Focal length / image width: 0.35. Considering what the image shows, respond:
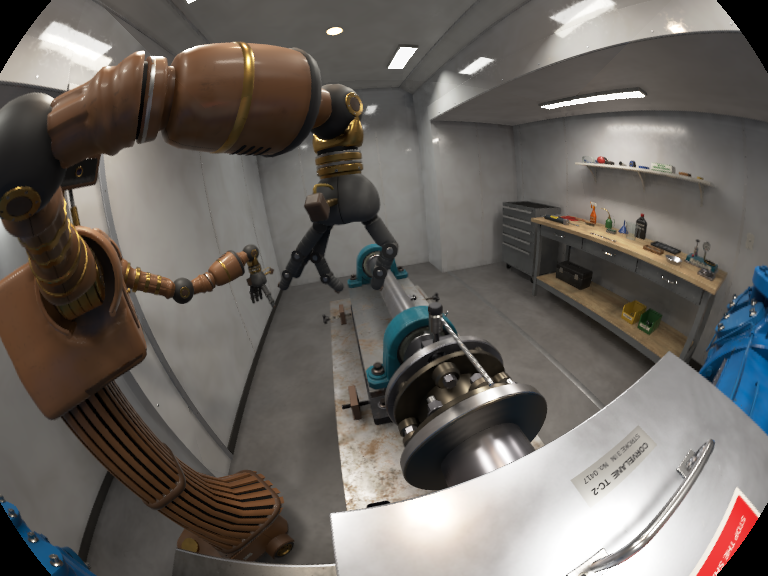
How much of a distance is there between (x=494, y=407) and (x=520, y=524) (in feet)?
0.720

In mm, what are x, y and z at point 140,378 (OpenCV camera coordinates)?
(-1047, 389, 749)

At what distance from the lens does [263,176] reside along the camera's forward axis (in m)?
3.234

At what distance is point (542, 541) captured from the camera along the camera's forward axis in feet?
0.295

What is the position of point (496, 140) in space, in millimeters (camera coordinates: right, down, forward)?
(1591, -2086, 3117)

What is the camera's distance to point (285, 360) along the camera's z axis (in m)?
2.233

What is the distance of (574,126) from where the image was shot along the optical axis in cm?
203.3

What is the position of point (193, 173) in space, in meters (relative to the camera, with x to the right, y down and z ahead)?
(-1.369, -0.823, 1.436)

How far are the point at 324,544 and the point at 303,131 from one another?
1.496m

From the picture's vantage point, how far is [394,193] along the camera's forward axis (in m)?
3.708

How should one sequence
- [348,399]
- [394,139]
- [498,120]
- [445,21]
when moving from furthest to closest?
[394,139] → [498,120] → [445,21] → [348,399]

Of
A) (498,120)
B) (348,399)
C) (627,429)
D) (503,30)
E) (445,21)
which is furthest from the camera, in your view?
(498,120)

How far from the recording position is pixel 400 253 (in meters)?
4.081

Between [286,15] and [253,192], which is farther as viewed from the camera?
[253,192]

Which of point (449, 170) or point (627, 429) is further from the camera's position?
point (449, 170)

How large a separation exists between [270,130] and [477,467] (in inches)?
17.85

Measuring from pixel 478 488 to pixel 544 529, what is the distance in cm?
6.0

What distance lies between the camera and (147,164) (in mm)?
904

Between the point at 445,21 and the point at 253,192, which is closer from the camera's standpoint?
the point at 445,21

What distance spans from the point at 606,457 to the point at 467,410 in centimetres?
20.0

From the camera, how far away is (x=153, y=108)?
0.101m

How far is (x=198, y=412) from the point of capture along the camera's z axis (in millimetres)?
1102

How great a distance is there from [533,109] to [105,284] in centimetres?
333.1
